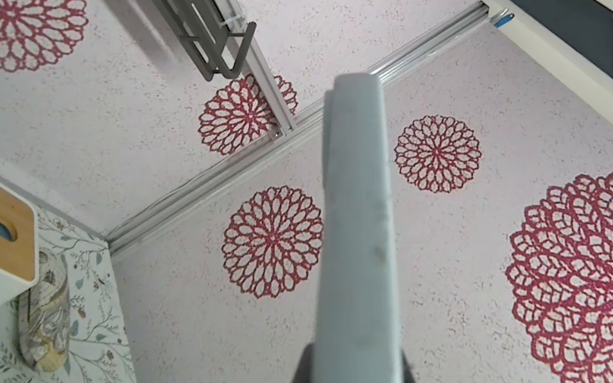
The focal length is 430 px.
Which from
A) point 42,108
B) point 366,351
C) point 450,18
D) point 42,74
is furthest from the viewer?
point 450,18

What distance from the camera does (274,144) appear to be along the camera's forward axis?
93.9 cm

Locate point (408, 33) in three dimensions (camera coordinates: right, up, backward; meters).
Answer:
(0.223, 0.327, -0.892)

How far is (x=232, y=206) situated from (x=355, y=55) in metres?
0.392

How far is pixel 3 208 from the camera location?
22.36 inches

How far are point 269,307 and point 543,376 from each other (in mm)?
464

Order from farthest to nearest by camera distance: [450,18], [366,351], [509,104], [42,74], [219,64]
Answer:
1. [450,18]
2. [509,104]
3. [42,74]
4. [219,64]
5. [366,351]

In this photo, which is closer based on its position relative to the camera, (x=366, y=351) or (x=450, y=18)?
(x=366, y=351)

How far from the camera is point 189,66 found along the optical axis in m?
0.731

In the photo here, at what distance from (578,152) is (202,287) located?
2.483ft

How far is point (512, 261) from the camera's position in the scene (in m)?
0.738

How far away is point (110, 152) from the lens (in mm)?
802

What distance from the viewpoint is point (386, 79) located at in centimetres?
92.9

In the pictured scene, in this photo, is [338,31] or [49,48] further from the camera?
[338,31]

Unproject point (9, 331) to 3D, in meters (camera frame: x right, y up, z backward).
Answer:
(-0.339, -0.145, -0.578)

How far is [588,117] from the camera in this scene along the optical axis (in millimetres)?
787

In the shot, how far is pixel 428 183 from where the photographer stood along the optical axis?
0.831 metres

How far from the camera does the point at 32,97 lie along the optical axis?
66.5 centimetres

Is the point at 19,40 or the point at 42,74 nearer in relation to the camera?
the point at 19,40

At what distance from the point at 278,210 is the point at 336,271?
0.842 meters

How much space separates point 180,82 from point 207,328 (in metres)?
0.416

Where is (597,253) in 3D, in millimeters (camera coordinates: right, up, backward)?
(496, -99, -703)

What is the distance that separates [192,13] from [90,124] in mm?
290
